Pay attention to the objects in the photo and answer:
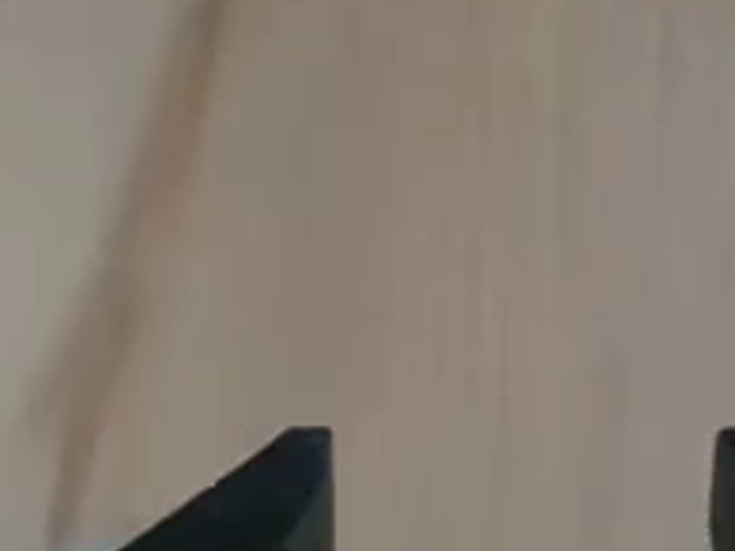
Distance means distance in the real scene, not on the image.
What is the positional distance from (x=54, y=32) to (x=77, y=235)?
0.047 m

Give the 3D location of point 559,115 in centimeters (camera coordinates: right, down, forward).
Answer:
(3.4, -2.8, 21.1)

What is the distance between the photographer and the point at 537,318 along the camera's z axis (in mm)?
192

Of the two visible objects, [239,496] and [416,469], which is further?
[416,469]

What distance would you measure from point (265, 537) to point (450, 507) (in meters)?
0.100

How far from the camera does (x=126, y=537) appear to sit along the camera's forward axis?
0.180m

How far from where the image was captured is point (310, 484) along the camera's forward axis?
9.2cm

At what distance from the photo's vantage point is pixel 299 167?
0.690ft

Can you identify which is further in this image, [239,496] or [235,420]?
[235,420]

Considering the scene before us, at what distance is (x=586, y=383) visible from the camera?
0.186 meters

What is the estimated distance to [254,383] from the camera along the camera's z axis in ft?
0.626

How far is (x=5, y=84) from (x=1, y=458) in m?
0.074

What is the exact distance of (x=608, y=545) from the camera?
6.80 inches

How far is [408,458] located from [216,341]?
0.121 ft

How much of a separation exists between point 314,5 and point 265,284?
0.199ft

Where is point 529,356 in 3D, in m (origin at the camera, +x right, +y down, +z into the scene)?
(0.025, 0.013, 0.189)

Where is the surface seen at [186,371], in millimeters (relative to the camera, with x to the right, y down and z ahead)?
(-28, 15, 192)

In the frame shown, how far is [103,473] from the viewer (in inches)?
7.29

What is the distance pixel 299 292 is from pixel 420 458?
35 millimetres

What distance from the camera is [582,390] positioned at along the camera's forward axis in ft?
0.607
